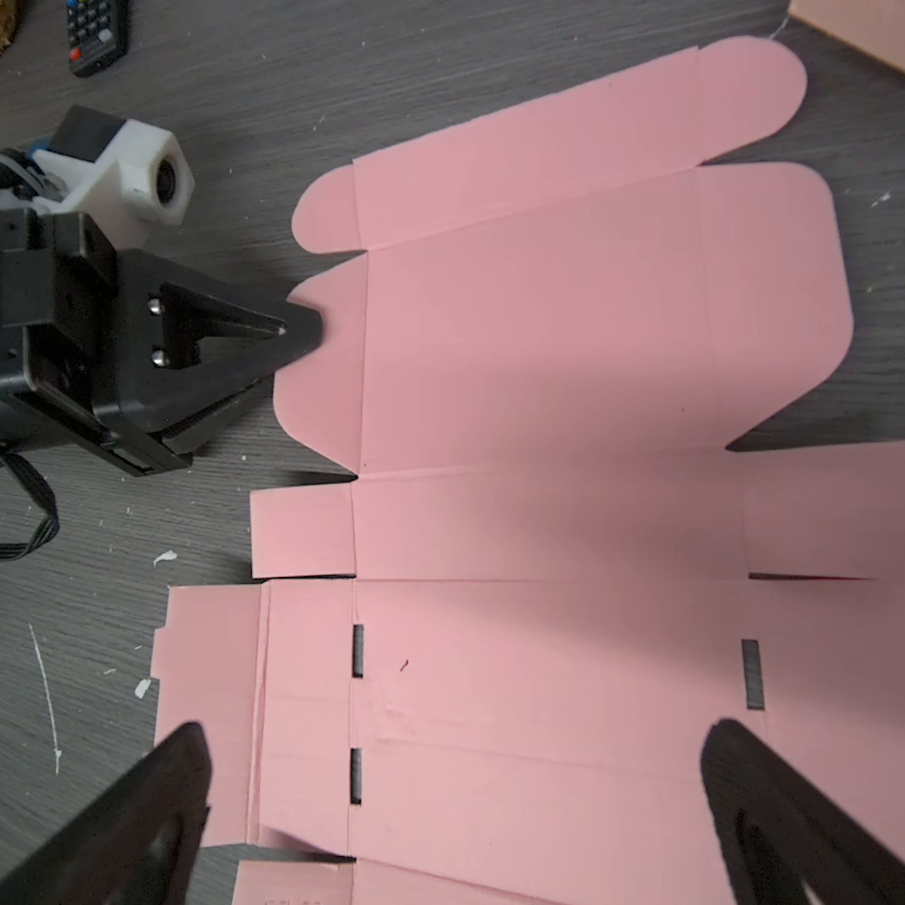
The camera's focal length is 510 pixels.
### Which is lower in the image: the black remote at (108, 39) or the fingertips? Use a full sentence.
The fingertips are lower in the image.

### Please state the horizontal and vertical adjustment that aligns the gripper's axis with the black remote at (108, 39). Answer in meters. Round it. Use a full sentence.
Aligning the claw with the black remote at (108, 39) in gripper coordinates takes 0.22 meters to the left and 0.16 meters up.

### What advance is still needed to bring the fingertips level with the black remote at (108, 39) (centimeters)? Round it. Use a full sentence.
The along-axis distance from the fingertips to the black remote at (108, 39) works out to 34 centimeters.

